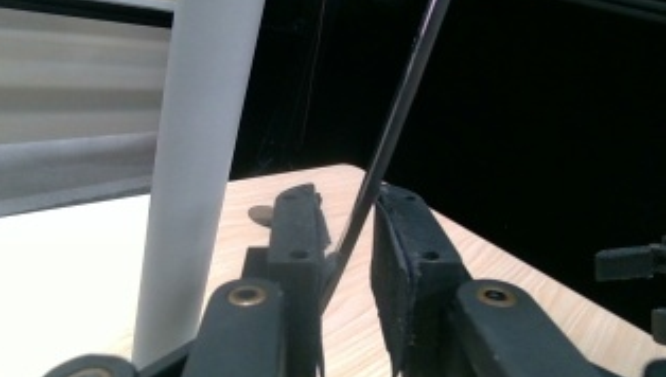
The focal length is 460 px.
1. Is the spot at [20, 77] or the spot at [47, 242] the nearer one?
the spot at [47, 242]
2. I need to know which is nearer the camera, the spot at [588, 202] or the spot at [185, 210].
the spot at [185, 210]
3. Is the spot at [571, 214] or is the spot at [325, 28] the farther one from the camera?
the spot at [325, 28]
